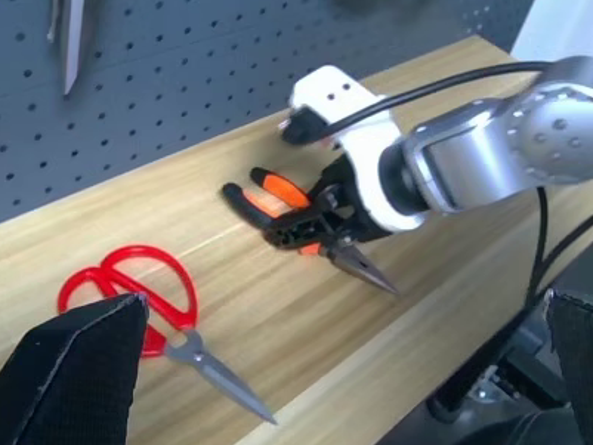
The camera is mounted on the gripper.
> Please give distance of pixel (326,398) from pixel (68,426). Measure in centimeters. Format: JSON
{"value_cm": 30.4}
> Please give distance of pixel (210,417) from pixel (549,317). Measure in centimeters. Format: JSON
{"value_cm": 27.0}
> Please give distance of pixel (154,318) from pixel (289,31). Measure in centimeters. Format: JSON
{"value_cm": 27.4}
